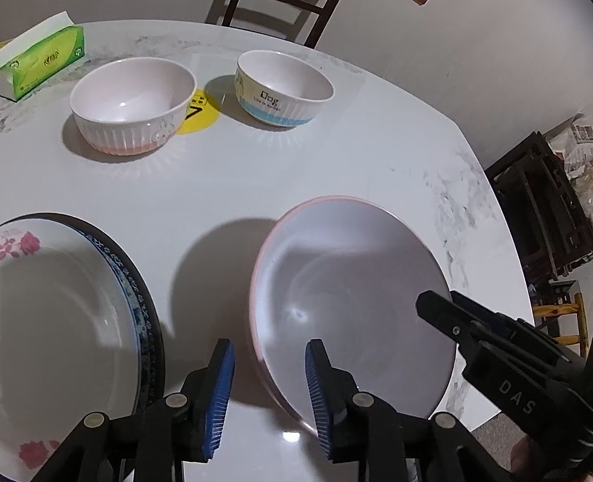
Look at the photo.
[request] Tell me the distance from the viewpoint to the spot at (305,253). Give it in cm. Just the number.
[reply] 19.2
[request] The spot at (88,310) from the stacked plates near (36,331), distance? Give it in cm. Just the number.
[reply] 4.6
[request] Is the distance from the camera to the spot at (88,310) greater than the distance to the spot at (171,467)? (yes/no)
[reply] yes
[request] From where this photo was taken, how far away is the stacked plates near (36,331)? Give it in cm. Just the number.
[reply] 12.1
[request] i need the depth for the spot at (98,168)
Give it in cm. Just the number.
[reply] 20.2
